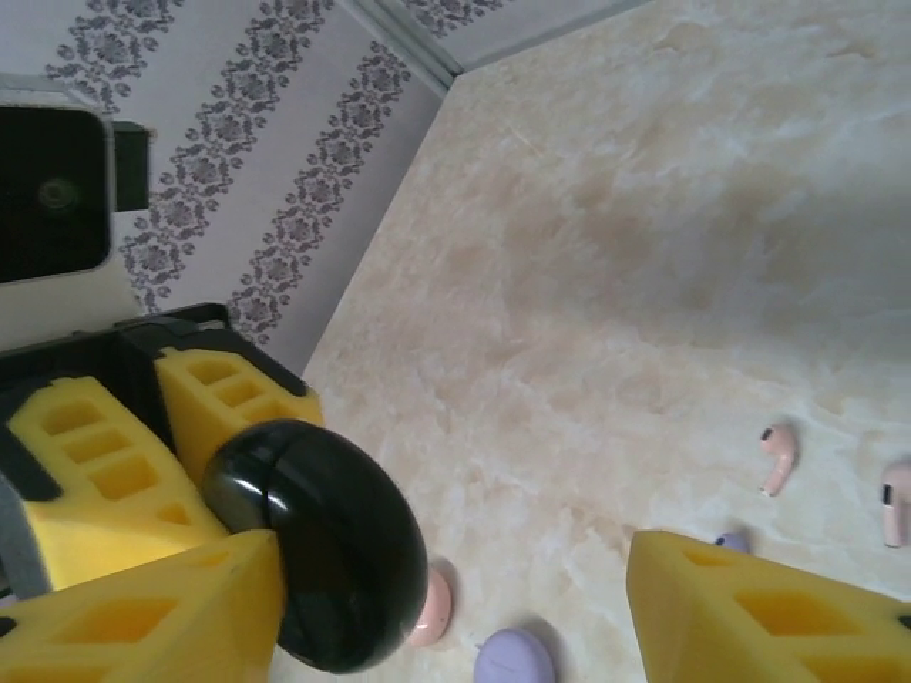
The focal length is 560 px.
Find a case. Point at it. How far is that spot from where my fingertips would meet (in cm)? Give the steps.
Where the fingertips would meet: at (459, 558), depth ≈ 9.3 cm
Case: at (320, 548), depth ≈ 9.1 cm
Forward = object depth - fingertip depth = 9.1 - 9.3 = -0.2 cm
Right of the fingertips ≈ -2.3 cm
Down from the fingertips ≈ -0.3 cm
Total distance = sqrt(forward^2 + right^2 + down^2) = sqrt((-0.2)^2 + (-2.3)^2 + (-0.3)^2) = 2.3 cm
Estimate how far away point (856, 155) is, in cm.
29.7
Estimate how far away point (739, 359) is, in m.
0.297
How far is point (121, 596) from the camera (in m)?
0.071
